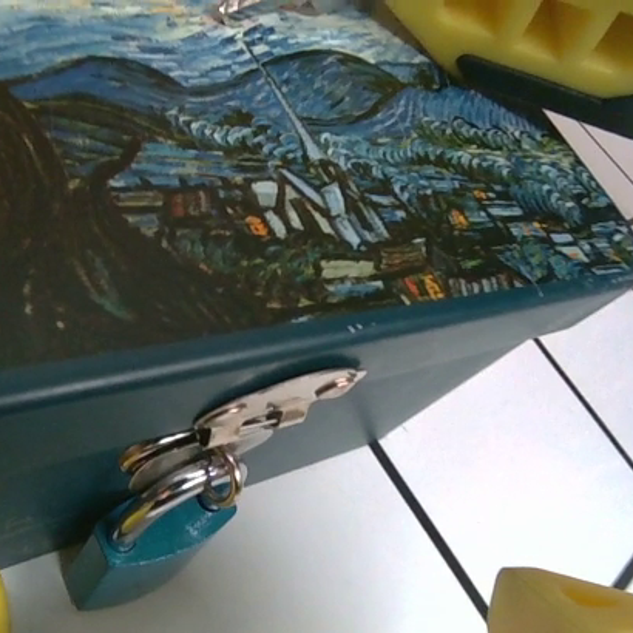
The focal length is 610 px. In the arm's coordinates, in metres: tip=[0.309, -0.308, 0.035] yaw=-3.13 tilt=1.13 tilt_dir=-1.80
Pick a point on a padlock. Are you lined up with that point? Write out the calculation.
Padlock: pixel (147, 547)
Where the gripper would land if lowered vertically: (180, 631)
Gap right in the picture ≈ -0.017 m
Gap up in the picture ≈ 0.005 m
Picture right, in the arm's axes = (cos(yaw), sin(yaw)) = (cos(-3.13), sin(-3.13)) = (-1.000, -0.012)
Picture up, in the arm's axes = (-sin(yaw), cos(yaw)) = (0.012, -1.000)
Move = gap right × picture right + gap up × picture up = -0.017 × (-1.000, -0.012) + 0.005 × (0.012, -1.000) = (0.017, -0.005) m
Target = tip + move = (0.309, -0.308) + (0.017, -0.005) = (0.326, -0.313) m
Length of the move = √(0.017² + (-0.005)²) = 0.018 m
Lined up (within 0.02 m)? 0.018 < 0.02, so yes
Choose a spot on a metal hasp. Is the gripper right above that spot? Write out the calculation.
Metal hasp: pixel (274, 408)
Where the gripper would land if lowered vertically: (180, 631)
Gap right in the picture ≈ -0.013 m (measured in the arm's xy plane; from this camera angle, the point appears right of the landing spot)
Gap up in the picture ≈ 0.013 m
Picture right, in the arm's axes = (cos(yaw), sin(yaw)) = (cos(-3.13), sin(-3.13)) = (-1.000, -0.012)
Picture up, in the arm's axes = (-sin(yaw), cos(yaw)) = (0.012, -1.000)
Move = gap right × picture right + gap up × picture up = -0.013 × (-1.000, -0.012) + 0.013 × (0.012, -1.000) = (0.013, -0.013) m
Target = tip + move = (0.309, -0.308) + (0.013, -0.013) = (0.322, -0.321) m
Length of the move = √(0.013² + (-0.013)²) = 0.018 m
Lined up (within 0.02 m)? 0.018 < 0.02, so yes
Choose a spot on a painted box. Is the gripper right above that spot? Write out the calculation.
Painted box: pixel (59, 232)
Where the gripper would land if lowered vertically: (180, 631)
Gap right in the picture ≈ -0.042 m
Gap up in the picture ≈ 0.018 m
Picture right, in the arm's axes = (cos(yaw), sin(yaw)) = (cos(-3.13), sin(-3.13)) = (-1.000, -0.012)
Picture up, in the arm's axes = (-sin(yaw), cos(yaw)) = (0.012, -1.000)
Move = gap right × picture right + gap up × picture up = -0.042 × (-1.000, -0.012) + 0.018 × (0.012, -1.000) = (0.042, -0.017) m
Target = tip + move = (0.309, -0.308) + (0.042, -0.017) = (0.351, -0.325) m
Length of the move = √(0.042² + (-0.017)²) = 0.045 m
Lined up (within 0.02 m)? 0.045 ≥ 0.02, so no
